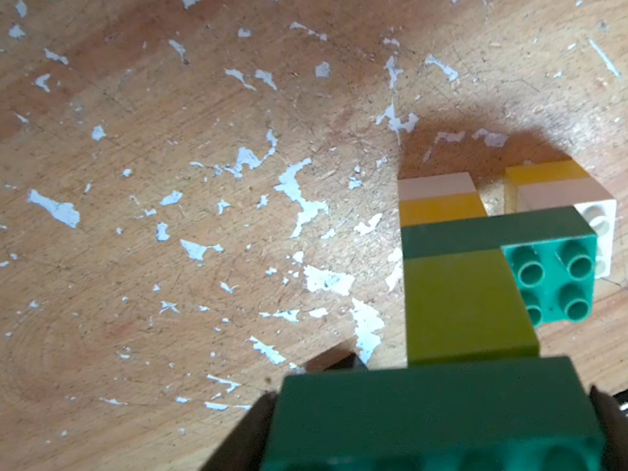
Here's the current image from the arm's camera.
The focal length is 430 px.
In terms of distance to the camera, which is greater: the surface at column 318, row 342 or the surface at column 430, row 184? surface at column 318, row 342
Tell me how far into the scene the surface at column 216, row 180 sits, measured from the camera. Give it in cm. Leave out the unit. 19.2
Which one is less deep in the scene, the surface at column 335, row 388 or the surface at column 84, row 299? surface at column 335, row 388
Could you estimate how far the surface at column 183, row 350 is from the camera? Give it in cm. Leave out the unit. 23.6
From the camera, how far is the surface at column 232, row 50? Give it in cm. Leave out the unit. 16.5
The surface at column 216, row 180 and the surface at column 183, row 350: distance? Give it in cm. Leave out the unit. 8.6
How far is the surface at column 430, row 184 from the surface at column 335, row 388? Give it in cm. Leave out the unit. 10.1
